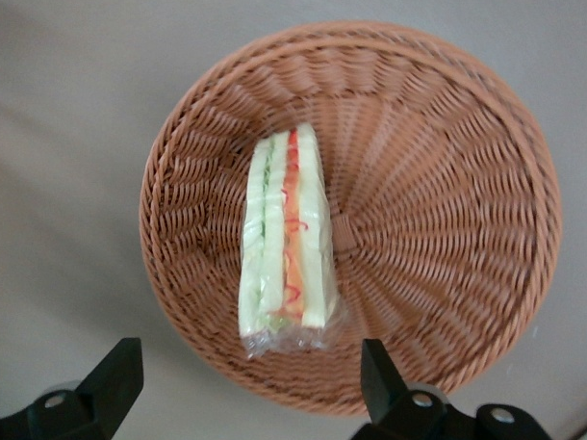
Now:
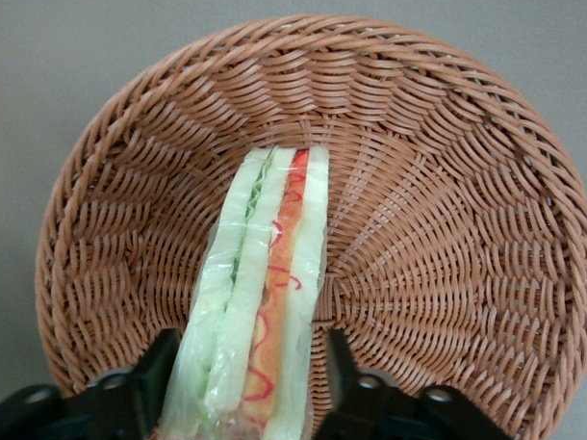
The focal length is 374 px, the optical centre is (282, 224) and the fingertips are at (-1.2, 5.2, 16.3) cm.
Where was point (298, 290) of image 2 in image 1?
[307, 230]
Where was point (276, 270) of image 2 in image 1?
[290, 221]
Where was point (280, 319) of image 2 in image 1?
[296, 251]
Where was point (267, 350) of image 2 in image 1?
[292, 272]
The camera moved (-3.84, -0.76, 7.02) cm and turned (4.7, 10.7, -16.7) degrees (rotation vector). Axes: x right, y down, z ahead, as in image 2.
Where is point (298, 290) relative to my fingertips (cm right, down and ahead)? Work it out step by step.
In image 1: (307, 230)
Lens distortion: small
Corrected for the turn = (307, 230) rotated by (-4.7, -10.7, 16.7) degrees = (230, 257)
Disparity in x = 230 - 298 = -68 px
Pixels from centre = 230 - 282 = -52 px
Depth = (focal length × move right - pixels from centre × move ahead) / disparity = (374 × (-3.84) - (-52) × 7.02) / (-68) = (-1436.16 - (-365.04)) / (-68) = -1071.12 / (-68) = 15.8 cm
Right of the camera = (x - centre x) × depth / focal length = (298 - 282) × 15.8 / 374 = 0.7 cm
Down from the camera = (y - centre y) × depth / focal length = (290 - 224) × 15.8 / 374 = 2.8 cm
Offset = (right, down, depth) - fingertips = (0.7, 2.8, 15.8) - (-1.2, 5.2, 16.3) = (1.9, -2.4, -0.5) cm
Between the fingers? no
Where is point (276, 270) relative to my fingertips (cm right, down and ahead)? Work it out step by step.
In image 1: (290, 221)
Lens distortion: small
Corrected for the turn = (290, 221) rotated by (-4.7, -10.7, 16.7) degrees = (217, 244)
Disparity in x = 217 - 276 = -59 px
Pixels from centre = 217 - 282 = -65 px
Depth = (focal length × move right - pixels from centre × move ahead) / disparity = (374 × (-3.84) - (-65) × 7.02) / (-59) = (-1436.16 - (-456.3)) / (-59) = -979.86 / (-59) = 16.6 cm
Right of the camera = (x - centre x) × depth / focal length = (276 - 282) × 16.6 / 374 = -0.3 cm
Down from the camera = (y - centre y) × depth / focal length = (270 - 224) × 16.6 / 374 = 2.0 cm
Offset = (right, down, depth) - fingertips = (-0.3, 2.0, 16.6) - (-1.2, 5.2, 16.3) = (0.9, -3.2, 0.3) cm
Between the fingers? no
